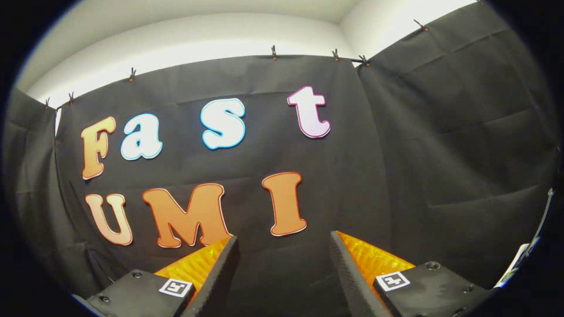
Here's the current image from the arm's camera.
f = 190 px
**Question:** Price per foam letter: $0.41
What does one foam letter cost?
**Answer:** One foam letter costs $0.41.

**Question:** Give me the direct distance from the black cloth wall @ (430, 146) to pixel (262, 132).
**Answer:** ~34.4 inches

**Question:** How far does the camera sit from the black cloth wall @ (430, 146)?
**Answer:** ~30.3 inches

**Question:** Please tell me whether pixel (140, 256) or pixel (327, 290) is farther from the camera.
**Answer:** pixel (327, 290)

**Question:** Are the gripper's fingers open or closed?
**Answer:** The gripper is open, with a clear gap between its fingers.

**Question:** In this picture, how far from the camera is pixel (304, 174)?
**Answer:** ~33.7 inches

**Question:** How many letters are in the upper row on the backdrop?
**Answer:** There are four letters in the upper row.

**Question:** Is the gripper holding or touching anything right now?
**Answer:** No, the gripper isn't holding or touching anything.

